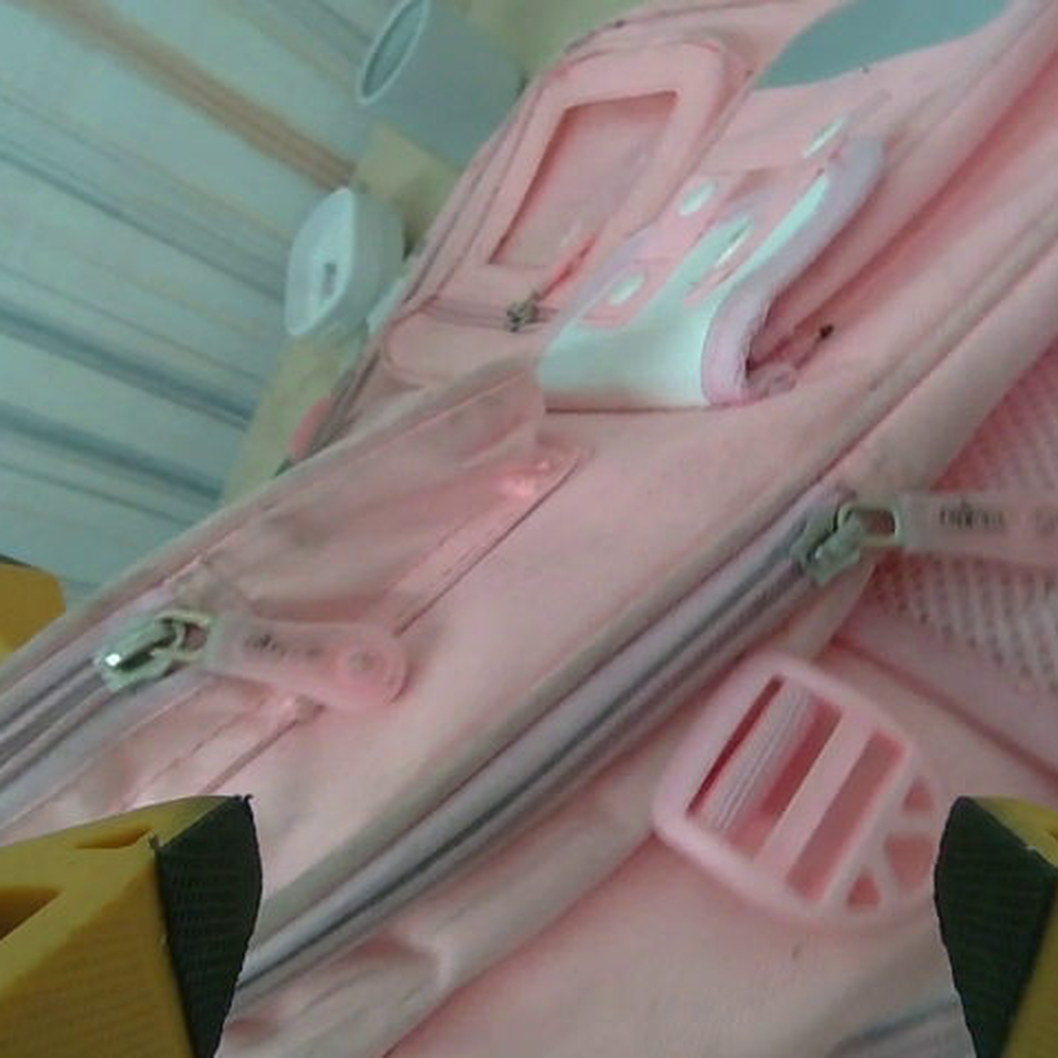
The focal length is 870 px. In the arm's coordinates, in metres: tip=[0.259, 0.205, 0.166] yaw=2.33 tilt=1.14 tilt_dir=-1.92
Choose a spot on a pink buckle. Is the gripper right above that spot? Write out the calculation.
Pink buckle: at (796, 783)
Where the gripper would land: (840, 873)
Gap right in the picture: about -0.005 m
Gap up in the picture: about 0.013 m
Picture right, in the arm's axes = (cos(yaw), sin(yaw)) = (cos(2.33), sin(2.33)) = (-0.688, 0.725)
Picture up, in the arm's axes = (-sin(yaw), cos(yaw)) = (-0.725, -0.688)
Move = gap right * picture right + gap up * picture up = -0.005 * (-0.688, 0.725) + 0.013 * (-0.725, -0.688) = (-0.006, -0.013) m
New position = tip + move = (0.259, 0.205) + (-0.006, -0.013) = (0.253, 0.192) m
Length of the move = sqrt((-0.006)^2 + (-0.013)^2) = 0.014 m
Lined up (within 0.02 m)? 0.014 < 0.02, so yes
